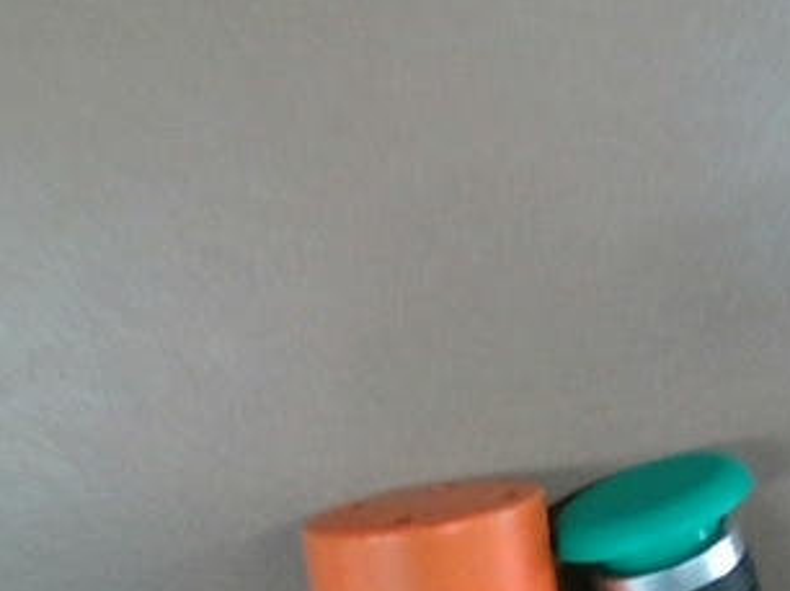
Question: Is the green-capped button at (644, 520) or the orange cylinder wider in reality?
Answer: orange cylinder

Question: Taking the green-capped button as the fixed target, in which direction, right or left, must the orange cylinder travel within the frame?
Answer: right

